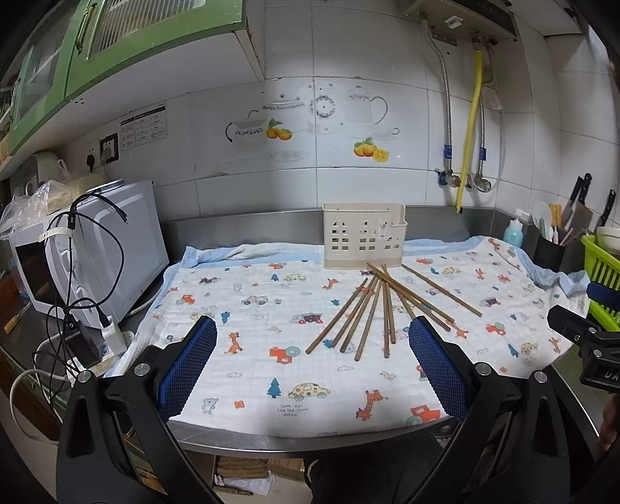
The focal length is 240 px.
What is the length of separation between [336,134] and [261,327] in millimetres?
491

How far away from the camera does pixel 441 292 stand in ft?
1.473

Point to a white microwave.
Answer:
(105,252)

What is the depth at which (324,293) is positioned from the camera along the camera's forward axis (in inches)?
18.58

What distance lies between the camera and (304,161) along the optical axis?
591 mm

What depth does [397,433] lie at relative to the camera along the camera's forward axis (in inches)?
7.94

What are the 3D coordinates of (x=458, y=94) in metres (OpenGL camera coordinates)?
(0.453, 0.485, -0.518)

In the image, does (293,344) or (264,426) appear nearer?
(264,426)

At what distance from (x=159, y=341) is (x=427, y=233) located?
744 millimetres

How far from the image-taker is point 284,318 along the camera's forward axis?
40.6cm

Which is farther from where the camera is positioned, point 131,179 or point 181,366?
point 131,179

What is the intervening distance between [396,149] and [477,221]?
0.391 m

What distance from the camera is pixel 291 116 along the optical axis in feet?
1.765

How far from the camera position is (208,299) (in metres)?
0.456

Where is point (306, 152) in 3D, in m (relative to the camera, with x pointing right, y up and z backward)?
(-0.016, 0.255, -0.582)

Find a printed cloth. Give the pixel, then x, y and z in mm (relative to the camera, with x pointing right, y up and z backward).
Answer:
(271, 333), at (-66, -135, -369)

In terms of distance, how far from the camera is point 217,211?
2.042ft

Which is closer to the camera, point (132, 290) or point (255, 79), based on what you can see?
point (132, 290)

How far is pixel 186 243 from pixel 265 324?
15.43 inches

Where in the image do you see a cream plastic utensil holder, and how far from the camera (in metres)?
(363, 240), 0.529 metres
